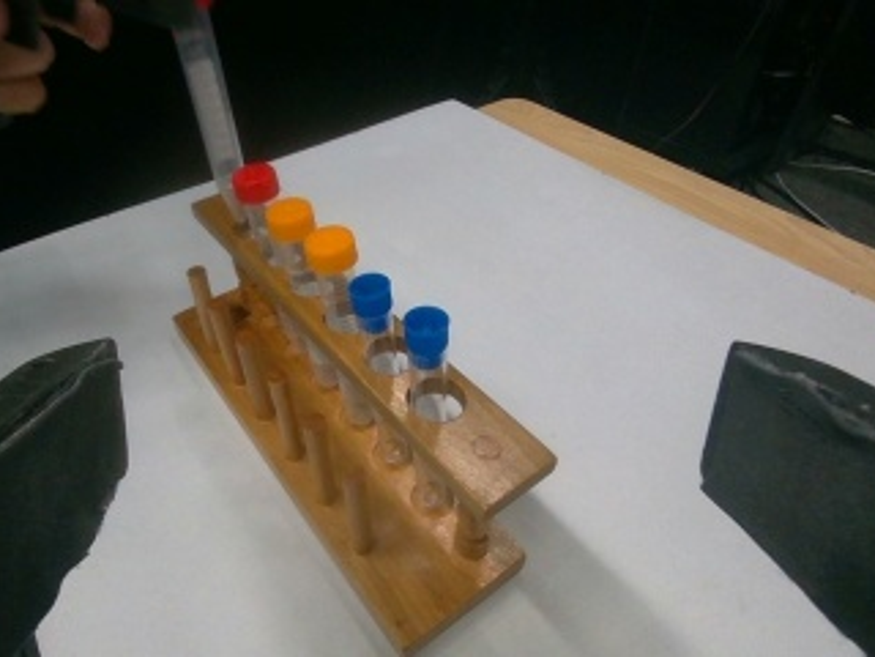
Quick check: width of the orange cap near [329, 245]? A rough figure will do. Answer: around 2 cm
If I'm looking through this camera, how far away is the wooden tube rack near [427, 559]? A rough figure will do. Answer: around 25 cm
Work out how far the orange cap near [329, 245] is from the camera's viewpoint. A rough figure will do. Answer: around 24 cm
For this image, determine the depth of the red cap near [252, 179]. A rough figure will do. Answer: around 27 cm
